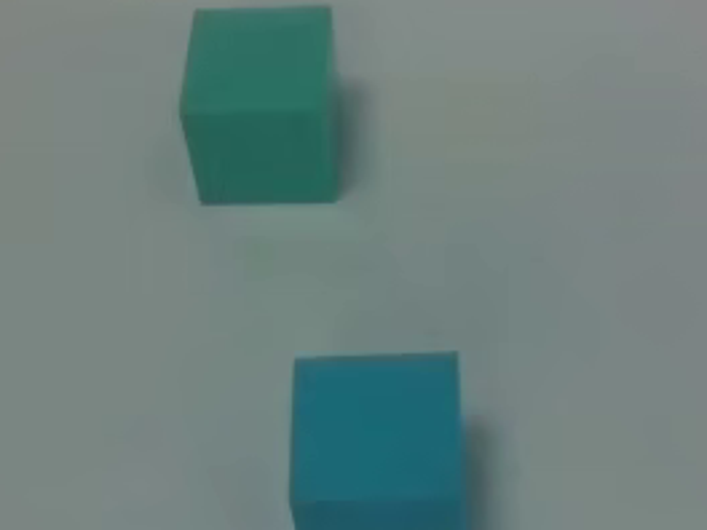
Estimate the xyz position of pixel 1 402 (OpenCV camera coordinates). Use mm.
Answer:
(-91, 36, 412)

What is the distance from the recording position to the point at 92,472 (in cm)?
39.7

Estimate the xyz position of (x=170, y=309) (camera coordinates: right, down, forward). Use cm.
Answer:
(-4.9, 1.2, 43.2)

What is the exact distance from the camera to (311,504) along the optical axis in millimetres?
347

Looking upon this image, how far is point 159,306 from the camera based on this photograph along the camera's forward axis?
43.3 cm

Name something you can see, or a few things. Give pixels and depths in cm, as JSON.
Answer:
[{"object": "loose blue cube", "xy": [378, 467], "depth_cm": 34.8}, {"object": "loose teal-green cube", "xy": [266, 105], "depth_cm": 42.6}]

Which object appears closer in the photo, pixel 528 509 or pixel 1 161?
pixel 528 509

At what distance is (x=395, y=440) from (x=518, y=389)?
0.068m

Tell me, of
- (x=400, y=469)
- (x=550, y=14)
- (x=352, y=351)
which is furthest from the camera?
(x=550, y=14)

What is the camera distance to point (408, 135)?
47.4cm

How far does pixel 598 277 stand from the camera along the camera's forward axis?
0.436 metres

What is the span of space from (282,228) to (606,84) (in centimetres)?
10.9

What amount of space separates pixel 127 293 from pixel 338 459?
110 millimetres

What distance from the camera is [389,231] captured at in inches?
17.67

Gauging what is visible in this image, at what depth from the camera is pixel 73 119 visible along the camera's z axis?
48.3cm

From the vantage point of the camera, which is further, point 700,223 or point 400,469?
point 700,223

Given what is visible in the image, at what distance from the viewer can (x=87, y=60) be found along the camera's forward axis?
0.500 metres

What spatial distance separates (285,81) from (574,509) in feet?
0.447
